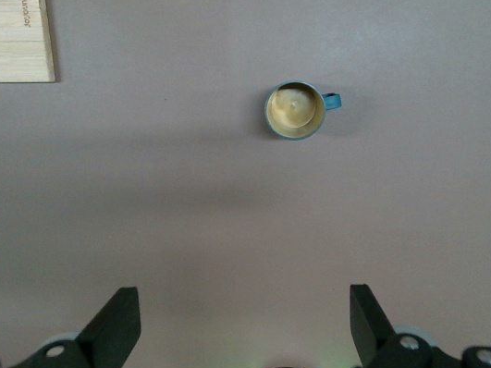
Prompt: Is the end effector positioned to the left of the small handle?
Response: Yes

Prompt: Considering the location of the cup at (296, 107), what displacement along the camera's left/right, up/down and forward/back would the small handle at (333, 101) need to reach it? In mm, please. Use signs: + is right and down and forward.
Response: [-55, +6, +27]

